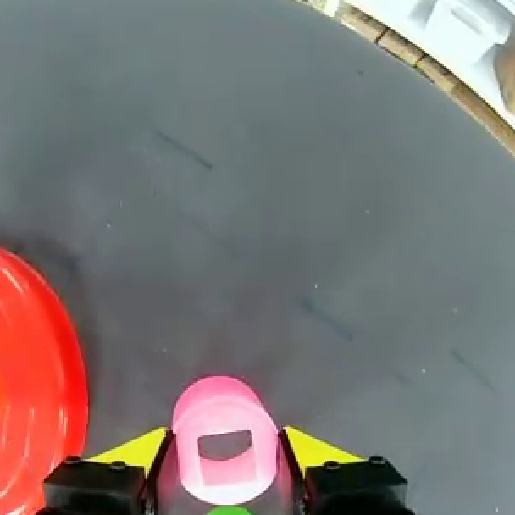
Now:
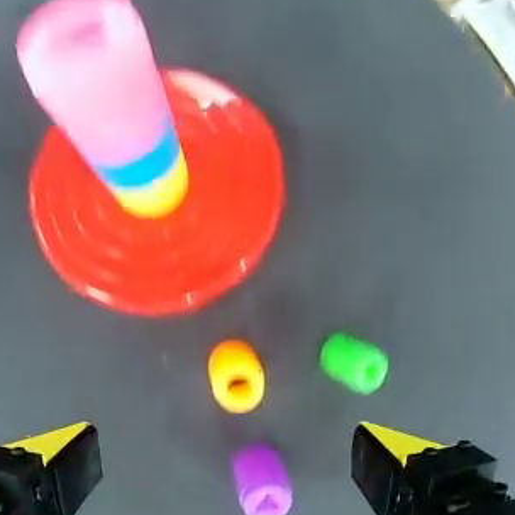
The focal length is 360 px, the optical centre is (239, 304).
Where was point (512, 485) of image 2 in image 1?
out of view
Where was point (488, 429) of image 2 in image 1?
out of view
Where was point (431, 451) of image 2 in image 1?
on the gripper
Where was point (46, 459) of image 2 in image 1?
on the gripper
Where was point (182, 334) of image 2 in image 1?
out of view
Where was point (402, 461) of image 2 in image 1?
on the gripper
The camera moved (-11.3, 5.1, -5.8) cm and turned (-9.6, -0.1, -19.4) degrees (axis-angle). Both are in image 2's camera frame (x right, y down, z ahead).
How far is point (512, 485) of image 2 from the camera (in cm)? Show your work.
In image 1: out of view, so can't triangulate
Depth by eye ≈ 26.9 cm
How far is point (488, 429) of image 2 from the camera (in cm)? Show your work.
In image 1: out of view, so can't triangulate
Depth by eye ≈ 25.8 cm
